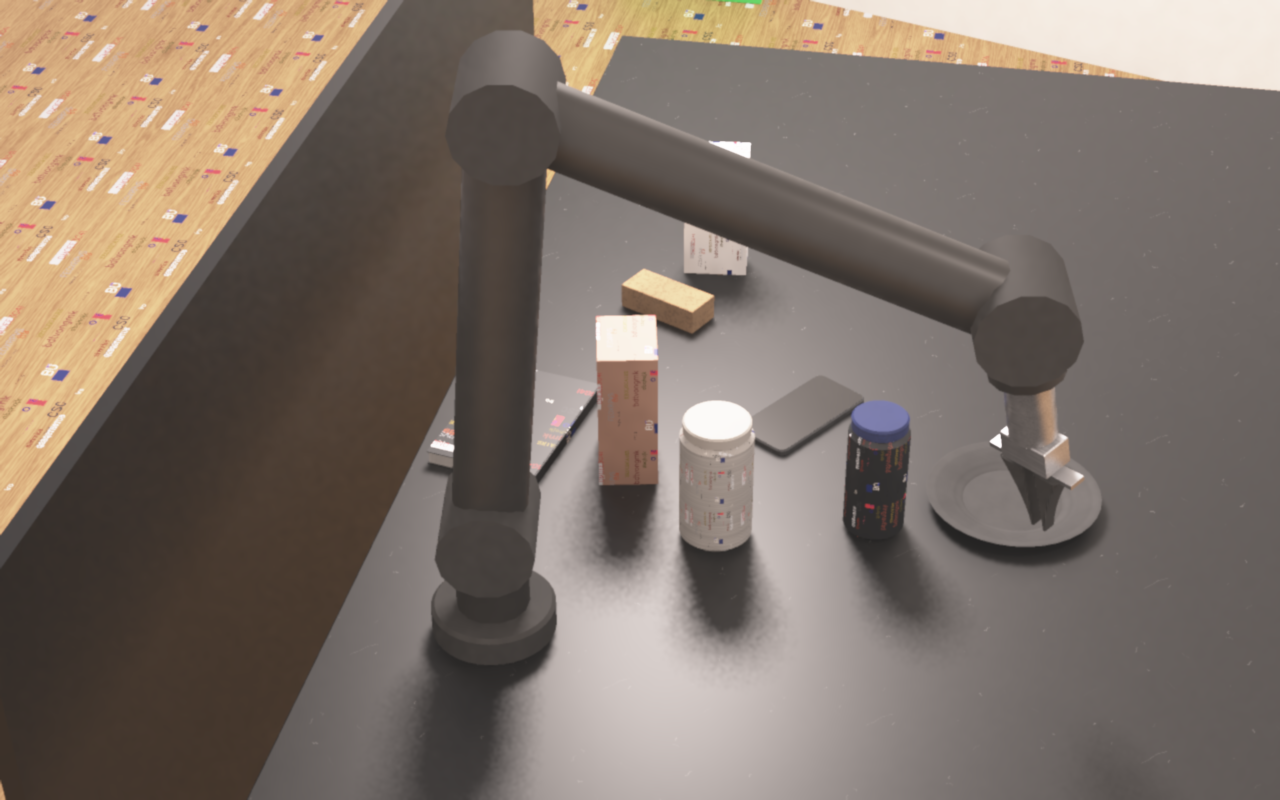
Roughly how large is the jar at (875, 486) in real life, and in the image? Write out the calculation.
Real size ≈ 15.4 cm
Opposite edges: (871, 539), (882, 400)
Size in pixels = √((882 − 871)² + (539 − 400)²) = 139 px
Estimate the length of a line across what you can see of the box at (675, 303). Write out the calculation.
Real size ≈ 11.9 cm
Opposite edges: (623, 284), (711, 317)
Size in pixels = √((711 − 623)² + (317 − 284)²) = 94 px
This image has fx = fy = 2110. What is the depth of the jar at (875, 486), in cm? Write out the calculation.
Distance from the camera = focal length × real size / size in pixels = 2110 × 15.4 / 139 = 233.8 cm
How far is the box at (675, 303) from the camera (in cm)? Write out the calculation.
Distance from the camera = focal length × real size / size in pixels = 2110 × 11.9 / 94 = 267.1 cm
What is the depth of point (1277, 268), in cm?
271.8
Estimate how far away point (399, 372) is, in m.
2.809
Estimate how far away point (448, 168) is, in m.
2.935
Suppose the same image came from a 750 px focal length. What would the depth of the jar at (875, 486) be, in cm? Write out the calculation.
Distance from the camera = focal length × real size / size in pixels = 750 × 15.4 / 139 = 83.1 cm
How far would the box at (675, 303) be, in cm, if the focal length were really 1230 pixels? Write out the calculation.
Distance from the camera = focal length × real size / size in pixels = 1230 × 11.9 / 94 = 155.7 cm
